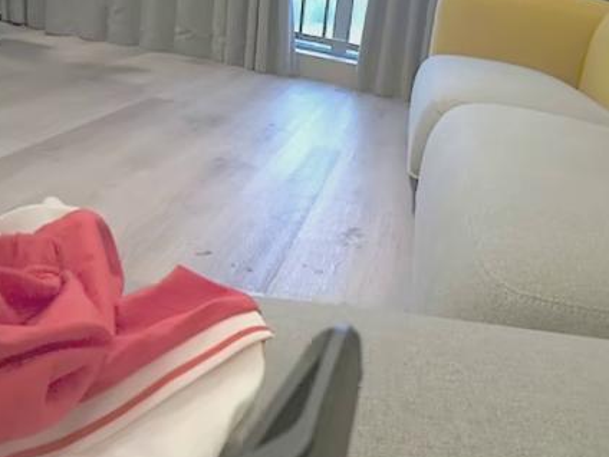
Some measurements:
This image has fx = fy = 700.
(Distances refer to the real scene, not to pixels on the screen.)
Between point x=532, y=118 and point x=506, y=20, how far is it?
=> 1.47 meters or so.
How far does the camera sit from point x=506, y=20?
=> 2.72 meters from the camera.
Which one's further back, point x=193, y=82 or point x=532, y=118?
=> I think point x=193, y=82.
i need the depth for point x=401, y=59
=> Maybe 3.70 meters.
Determine whether point x=49, y=45 or point x=468, y=85 is closer to the camera.
=> Point x=468, y=85 is nearer the lens.
What's the z-distance of point x=279, y=278 from the camera?
=> Close to 1.46 meters.
need distance point x=401, y=59 to point x=468, y=85
=> Best guess: 1.88 meters.
